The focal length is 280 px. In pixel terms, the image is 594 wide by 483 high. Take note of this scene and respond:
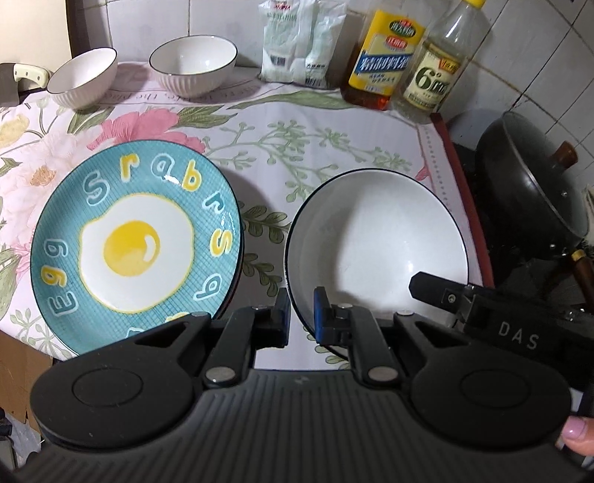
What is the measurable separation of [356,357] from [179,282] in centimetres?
17.5

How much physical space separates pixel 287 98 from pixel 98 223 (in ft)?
0.954

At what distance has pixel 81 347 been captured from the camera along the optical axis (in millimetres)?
143

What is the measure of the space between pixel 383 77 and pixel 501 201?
0.812 feet

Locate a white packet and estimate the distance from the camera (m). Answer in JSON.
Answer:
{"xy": [297, 40], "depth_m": 0.318}

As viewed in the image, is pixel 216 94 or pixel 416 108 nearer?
pixel 216 94

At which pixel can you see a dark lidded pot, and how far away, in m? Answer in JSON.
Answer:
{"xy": [531, 185], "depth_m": 0.266}

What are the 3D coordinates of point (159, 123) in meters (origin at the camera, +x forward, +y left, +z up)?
(0.303, 0.179, 0.135)

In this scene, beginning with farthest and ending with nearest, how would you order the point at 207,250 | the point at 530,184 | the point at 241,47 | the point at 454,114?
1. the point at 454,114
2. the point at 241,47
3. the point at 530,184
4. the point at 207,250

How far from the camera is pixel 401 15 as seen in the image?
10.03 inches

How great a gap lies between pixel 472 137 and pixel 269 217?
49.2cm

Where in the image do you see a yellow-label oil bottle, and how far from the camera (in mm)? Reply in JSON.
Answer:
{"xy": [386, 60], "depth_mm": 317}

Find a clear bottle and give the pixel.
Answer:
(434, 70)

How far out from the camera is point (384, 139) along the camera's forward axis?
1.208 ft

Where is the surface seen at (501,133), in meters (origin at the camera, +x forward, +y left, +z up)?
(0.312, -0.299, 0.141)

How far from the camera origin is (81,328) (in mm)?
159

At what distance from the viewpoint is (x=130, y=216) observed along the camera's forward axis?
219 mm

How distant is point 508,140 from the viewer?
0.296 meters

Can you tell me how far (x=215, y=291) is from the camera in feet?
0.627

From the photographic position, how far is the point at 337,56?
356mm

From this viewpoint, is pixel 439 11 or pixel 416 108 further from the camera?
pixel 416 108
